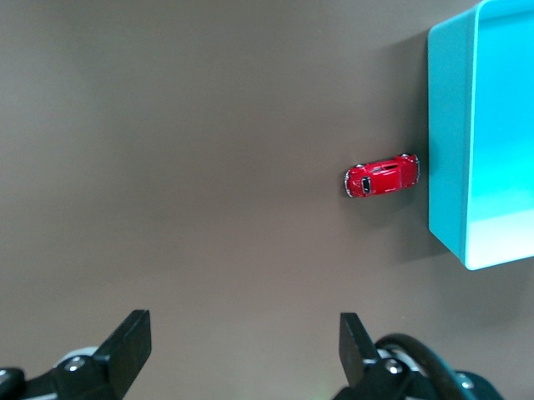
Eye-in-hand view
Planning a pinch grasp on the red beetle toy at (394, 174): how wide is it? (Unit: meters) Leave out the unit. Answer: 0.046
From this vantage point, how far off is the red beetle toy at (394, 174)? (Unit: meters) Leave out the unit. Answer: 0.449
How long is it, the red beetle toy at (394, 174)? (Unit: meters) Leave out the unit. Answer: 0.108
